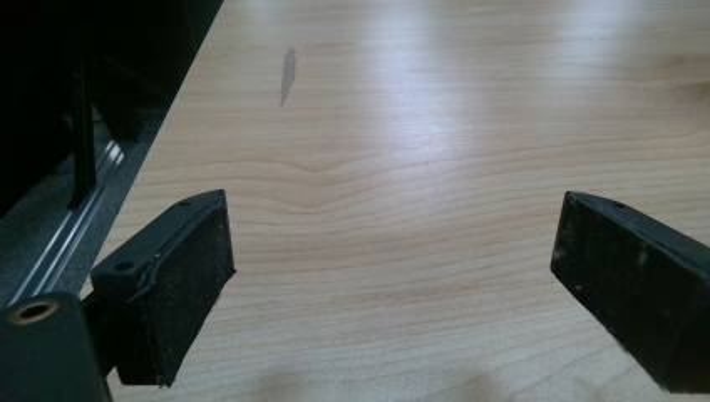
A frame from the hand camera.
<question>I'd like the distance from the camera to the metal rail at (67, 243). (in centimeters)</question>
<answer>107.9 cm</answer>
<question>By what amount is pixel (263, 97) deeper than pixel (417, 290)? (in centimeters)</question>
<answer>11.2 cm</answer>
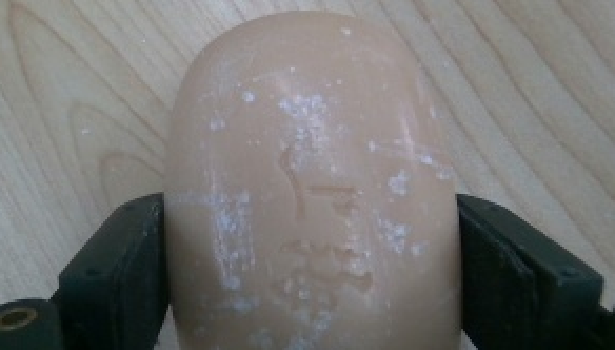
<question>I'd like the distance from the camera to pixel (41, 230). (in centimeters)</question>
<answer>10.4 cm</answer>
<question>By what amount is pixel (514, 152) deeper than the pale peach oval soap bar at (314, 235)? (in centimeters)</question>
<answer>4.4 cm</answer>
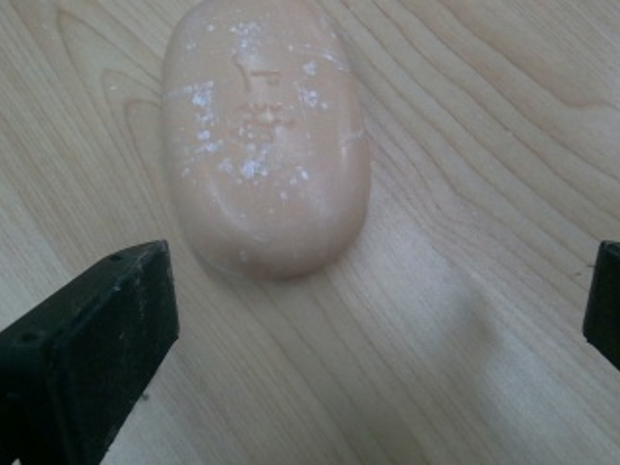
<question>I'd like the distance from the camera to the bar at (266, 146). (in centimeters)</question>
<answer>11.2 cm</answer>
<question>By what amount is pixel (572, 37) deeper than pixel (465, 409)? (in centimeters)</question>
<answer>2.9 cm</answer>
